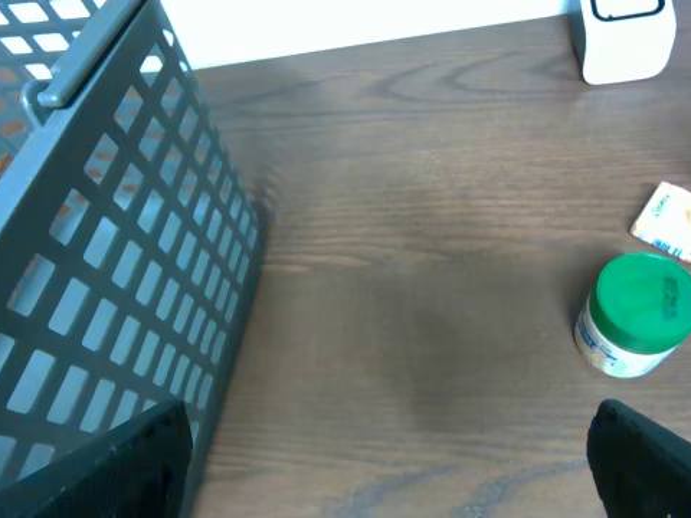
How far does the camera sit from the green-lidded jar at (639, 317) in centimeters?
approximately 30.3 cm
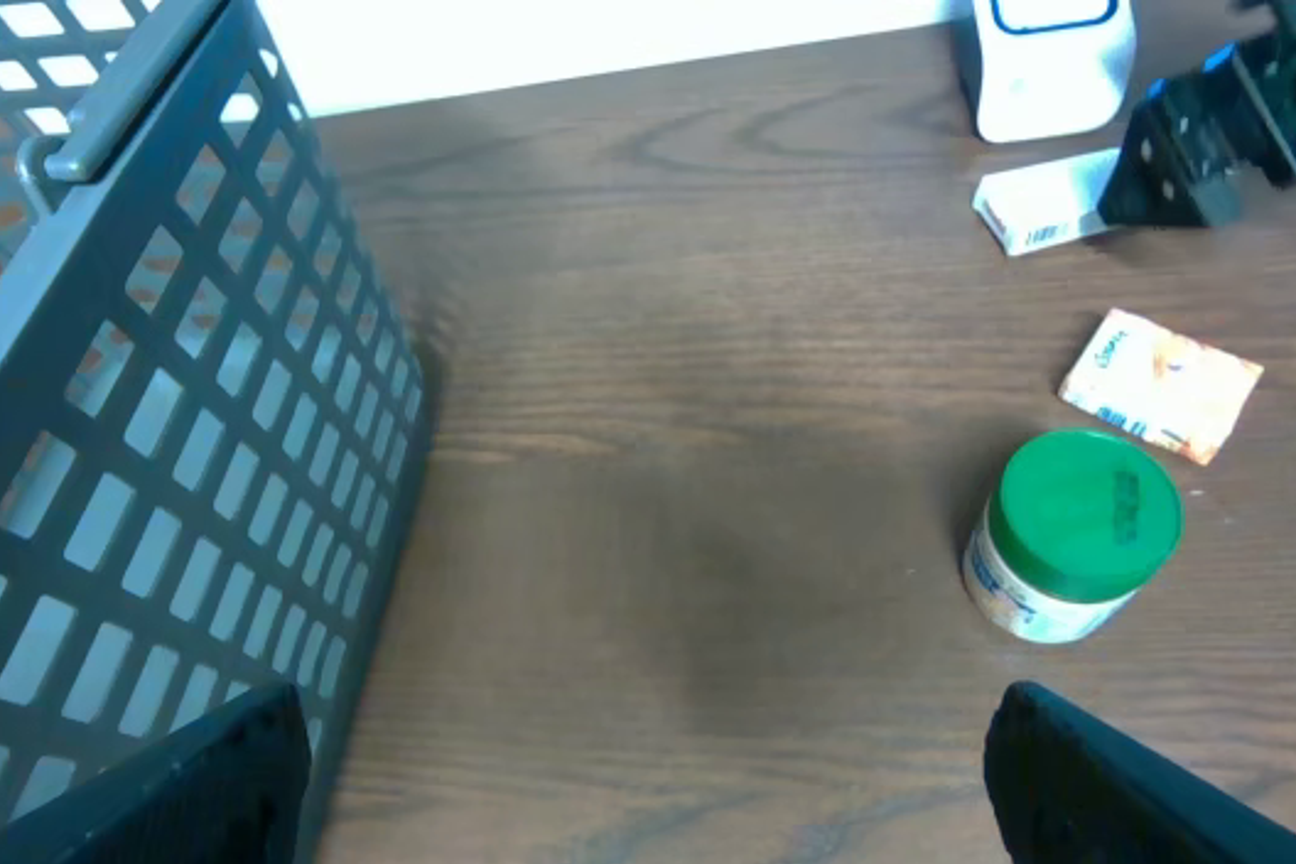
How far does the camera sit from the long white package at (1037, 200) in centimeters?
approximately 47.0 cm
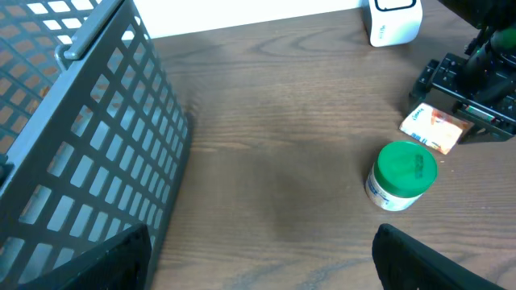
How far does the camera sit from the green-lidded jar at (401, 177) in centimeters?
approximately 29.6 cm
